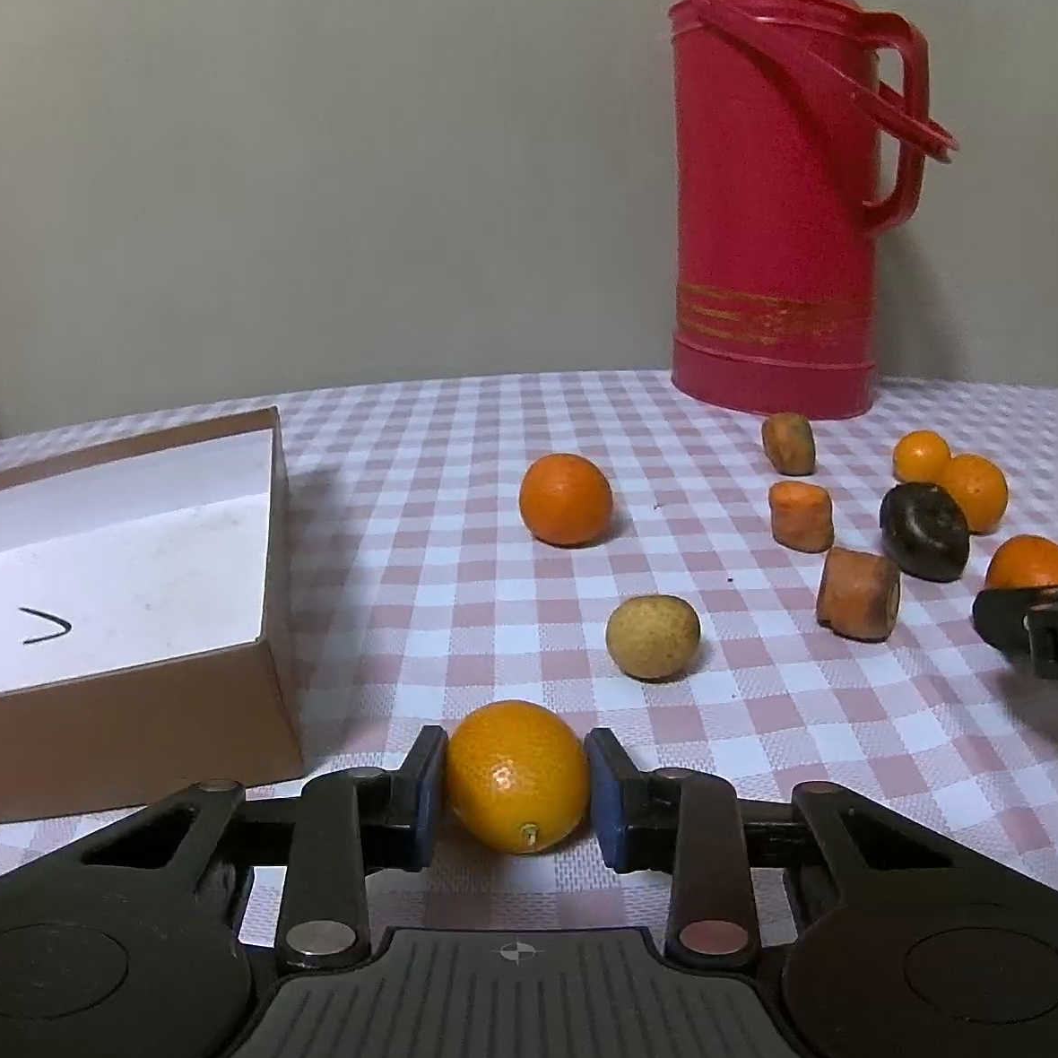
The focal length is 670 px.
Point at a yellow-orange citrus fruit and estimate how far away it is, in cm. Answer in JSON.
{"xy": [516, 776], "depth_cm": 13.2}
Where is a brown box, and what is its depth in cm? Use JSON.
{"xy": [44, 735], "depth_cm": 13.8}
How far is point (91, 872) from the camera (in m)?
0.06
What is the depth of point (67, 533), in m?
0.30
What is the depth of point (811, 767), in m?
0.17
